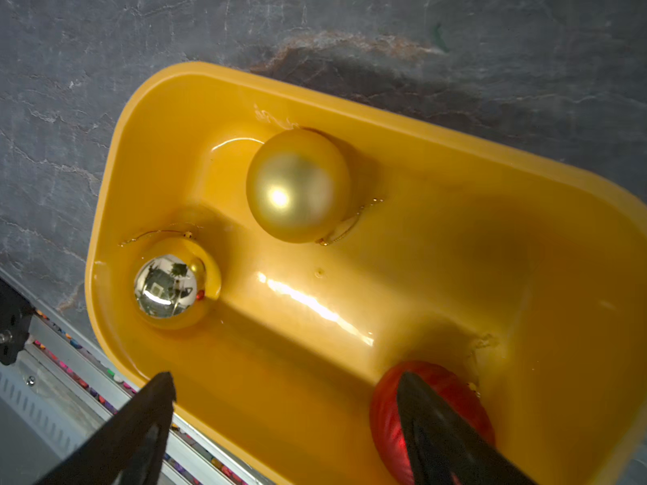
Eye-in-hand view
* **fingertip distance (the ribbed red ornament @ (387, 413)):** 78mm.
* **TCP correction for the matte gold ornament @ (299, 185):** 7mm right; 48mm up.
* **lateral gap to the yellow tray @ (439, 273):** 91mm right.
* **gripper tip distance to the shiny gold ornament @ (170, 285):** 106mm.
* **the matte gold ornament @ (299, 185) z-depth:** 136mm.
